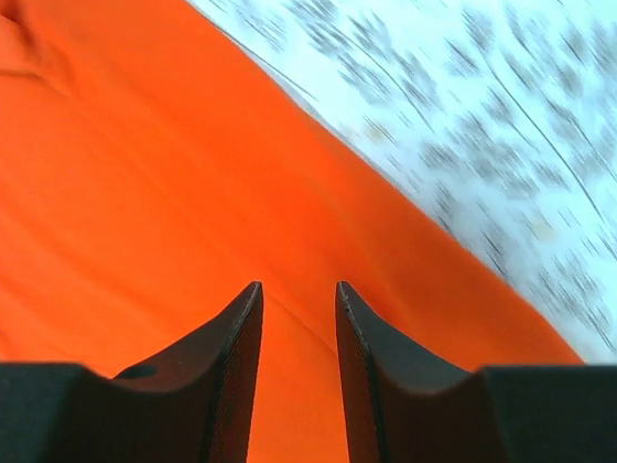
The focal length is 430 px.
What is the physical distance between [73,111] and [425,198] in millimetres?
256

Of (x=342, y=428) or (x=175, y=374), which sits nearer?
(x=175, y=374)

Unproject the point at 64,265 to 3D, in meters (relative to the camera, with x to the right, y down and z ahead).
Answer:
(-0.186, 0.026, 0.324)

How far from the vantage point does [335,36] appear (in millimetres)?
245

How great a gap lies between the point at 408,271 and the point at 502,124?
89 mm

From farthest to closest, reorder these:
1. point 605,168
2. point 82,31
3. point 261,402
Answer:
point 82,31 → point 261,402 → point 605,168

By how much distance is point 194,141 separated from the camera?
27.7 centimetres

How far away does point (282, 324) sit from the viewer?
26.5 cm

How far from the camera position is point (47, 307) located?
0.33 metres

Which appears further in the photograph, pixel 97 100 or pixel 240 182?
pixel 97 100

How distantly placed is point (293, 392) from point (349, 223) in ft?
0.36

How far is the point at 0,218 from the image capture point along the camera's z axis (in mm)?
345

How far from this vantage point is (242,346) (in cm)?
9.8

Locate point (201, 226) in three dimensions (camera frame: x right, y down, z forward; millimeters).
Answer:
(-70, -3, 280)

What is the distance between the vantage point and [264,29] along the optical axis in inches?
10.19

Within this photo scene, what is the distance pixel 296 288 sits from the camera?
261 mm

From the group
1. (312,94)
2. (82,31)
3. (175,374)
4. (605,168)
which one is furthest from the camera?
(82,31)

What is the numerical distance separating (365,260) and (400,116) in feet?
0.27

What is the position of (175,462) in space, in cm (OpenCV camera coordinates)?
(-1.8, 3.1, 5.7)

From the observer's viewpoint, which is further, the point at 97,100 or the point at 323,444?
the point at 97,100

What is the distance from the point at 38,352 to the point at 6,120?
0.19 meters

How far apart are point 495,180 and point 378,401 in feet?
0.62

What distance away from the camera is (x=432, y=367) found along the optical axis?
77mm
